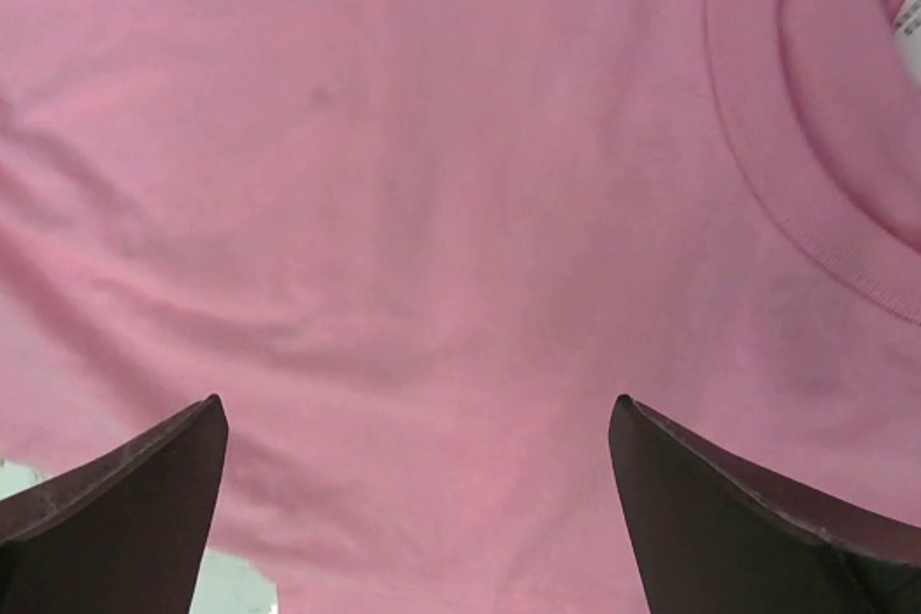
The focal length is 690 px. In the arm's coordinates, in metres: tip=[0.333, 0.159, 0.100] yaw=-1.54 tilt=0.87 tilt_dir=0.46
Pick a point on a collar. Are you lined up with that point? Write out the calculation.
Collar: pixel (849, 251)
Spot straight below the gripper: (534, 361)
Error right in the image ≈ 0.088 m
Error up in the image ≈ 0.035 m
Image right, in the arm's axes = (cos(yaw), sin(yaw)) = (cos(-1.54), sin(-1.54)) = (0.031, -1.000)
Image up, in the arm's axes = (-sin(yaw), cos(yaw)) = (1.000, 0.031)
Move = error right × image right + error up × image up = 0.088 × (0.031, -1.000) + 0.035 × (1.000, 0.031) = (0.038, -0.087) m
Target = tip + move = (0.333, 0.159) + (0.038, -0.087) = (0.371, 0.072) m
Length of the move = √(0.038² + (-0.087)²) = 0.095 m
Lined up (within 0.02 m)? 0.095 ≥ 0.02, so no
